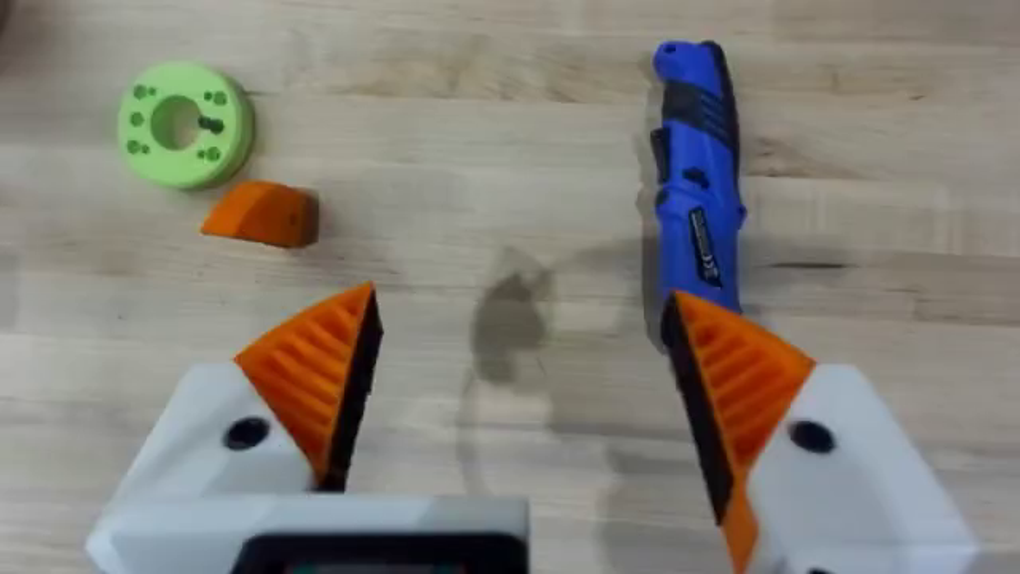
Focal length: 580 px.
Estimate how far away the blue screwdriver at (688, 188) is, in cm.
34.8
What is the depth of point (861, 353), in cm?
38.3
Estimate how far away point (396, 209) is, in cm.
40.6
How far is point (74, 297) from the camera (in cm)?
42.0
